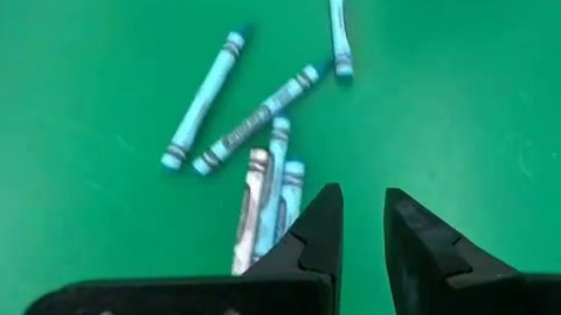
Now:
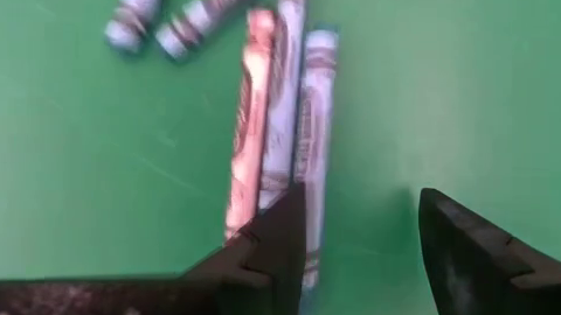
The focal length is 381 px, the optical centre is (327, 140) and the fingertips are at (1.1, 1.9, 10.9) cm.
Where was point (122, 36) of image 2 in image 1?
[172, 164]
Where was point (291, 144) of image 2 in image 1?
[273, 234]
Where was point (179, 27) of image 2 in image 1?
[207, 157]
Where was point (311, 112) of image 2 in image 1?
[287, 214]
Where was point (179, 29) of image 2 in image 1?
[207, 159]
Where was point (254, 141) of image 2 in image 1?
[249, 232]
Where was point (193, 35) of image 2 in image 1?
[216, 162]
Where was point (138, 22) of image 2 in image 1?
[182, 154]
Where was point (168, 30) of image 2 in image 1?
[200, 160]
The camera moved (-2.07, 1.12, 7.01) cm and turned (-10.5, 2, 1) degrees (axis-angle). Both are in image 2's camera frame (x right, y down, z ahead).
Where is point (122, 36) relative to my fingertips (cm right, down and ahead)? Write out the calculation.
In image 1: (172, 164)
Lens distortion: small
With the camera's turn undone = (172, 164) rotated by (10.5, -2, -1) degrees = (155, 97)
Shift in y = 97 - 36 = 61 px
Pixels from centre = 97 - 140 = -43 px
Depth = (focal length * move down - pixels from centre * move ahead) / shift = (381 * 1.12 - (-43) * 7.01) / 61 = (426.72 - (-301.43)) / 61 = 728.15 / 61 = 11.9 cm
Right of the camera = (x - centre x) * depth / focal length = (122 - 327) * 11.9 / 381 = -6.4 cm
Down from the camera = (y - centre y) * depth / focal length = (36 - 140) * 11.9 / 381 = -3.2 cm
From the fingertips = (right, down, depth) - fingertips = (-6.4, -3.2, 11.9) - (1.1, 1.9, 10.9) = (-7.5, -5.1, 1.0) cm
Between the fingers? no
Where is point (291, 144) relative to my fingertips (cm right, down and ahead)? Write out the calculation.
In image 1: (273, 234)
Lens distortion: small
With the camera's turn undone = (273, 234) rotated by (10.5, -2, -1) degrees = (262, 164)
Shift in x = 262 - 291 = -29 px
Pixels from centre = 262 - 327 = -65 px
Depth = (focal length * move right - pixels from centre * move ahead) / shift = (381 * (-2.07) - (-65) * 7.01) / (-29) = (-788.67 - (-455.65)) / (-29) = -333.02 / (-29) = 11.5 cm
Right of the camera = (x - centre x) * depth / focal length = (291 - 327) * 11.5 / 381 = -1.1 cm
Down from the camera = (y - centre y) * depth / focal length = (144 - 140) * 11.5 / 381 = 0.1 cm
From the fingertips = (right, down, depth) - fingertips = (-1.1, 0.1, 11.5) - (1.1, 1.9, 10.9) = (-2.2, -1.8, 0.6) cm
Between the fingers? maybe
